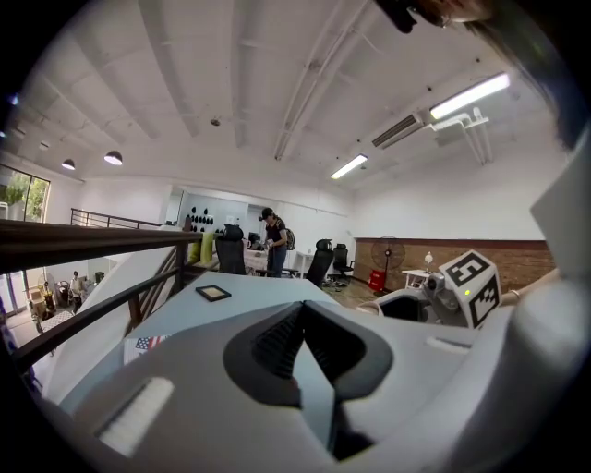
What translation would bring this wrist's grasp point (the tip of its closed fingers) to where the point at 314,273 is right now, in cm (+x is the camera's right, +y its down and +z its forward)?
(21.6, 45.9, 165.5)

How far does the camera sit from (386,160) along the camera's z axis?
2741 millimetres

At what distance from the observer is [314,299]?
2.355 ft

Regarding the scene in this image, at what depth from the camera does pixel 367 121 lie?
2.000 metres

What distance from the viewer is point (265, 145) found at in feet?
10.933

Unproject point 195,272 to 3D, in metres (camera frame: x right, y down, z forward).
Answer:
(-2.353, 0.865, 2.734)

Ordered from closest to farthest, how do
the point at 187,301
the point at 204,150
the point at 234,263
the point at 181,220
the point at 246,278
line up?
the point at 187,301 < the point at 246,278 < the point at 234,263 < the point at 204,150 < the point at 181,220

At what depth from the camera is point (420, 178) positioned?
8.001ft

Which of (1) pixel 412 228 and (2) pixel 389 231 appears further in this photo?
(2) pixel 389 231

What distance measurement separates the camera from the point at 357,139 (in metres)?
2.521

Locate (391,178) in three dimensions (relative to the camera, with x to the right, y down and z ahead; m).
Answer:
(2.585, -1.531, 3.220)

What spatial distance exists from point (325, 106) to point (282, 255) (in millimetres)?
2723

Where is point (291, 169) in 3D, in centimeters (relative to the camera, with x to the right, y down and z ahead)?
(-17.7, -194.2, 390.5)

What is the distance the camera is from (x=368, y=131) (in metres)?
2.231

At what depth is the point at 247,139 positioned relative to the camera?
3.170 meters

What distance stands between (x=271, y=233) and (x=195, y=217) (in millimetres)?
3905

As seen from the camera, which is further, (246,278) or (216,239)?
(216,239)

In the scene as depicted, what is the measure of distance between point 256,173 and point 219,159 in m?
1.110

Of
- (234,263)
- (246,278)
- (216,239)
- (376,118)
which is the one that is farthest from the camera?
(376,118)

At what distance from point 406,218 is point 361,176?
5.888ft

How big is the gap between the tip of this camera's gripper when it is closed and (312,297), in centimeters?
72.7

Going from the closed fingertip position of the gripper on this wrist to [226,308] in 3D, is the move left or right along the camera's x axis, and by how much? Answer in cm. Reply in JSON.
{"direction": "left", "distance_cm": 29.1}

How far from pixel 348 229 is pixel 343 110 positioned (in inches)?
136.19

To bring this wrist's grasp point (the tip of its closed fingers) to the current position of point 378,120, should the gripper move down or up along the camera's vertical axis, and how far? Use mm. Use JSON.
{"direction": "up", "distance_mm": 2146}

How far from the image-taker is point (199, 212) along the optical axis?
14.407ft

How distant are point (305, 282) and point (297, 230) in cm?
298.2

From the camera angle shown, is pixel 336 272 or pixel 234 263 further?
pixel 336 272
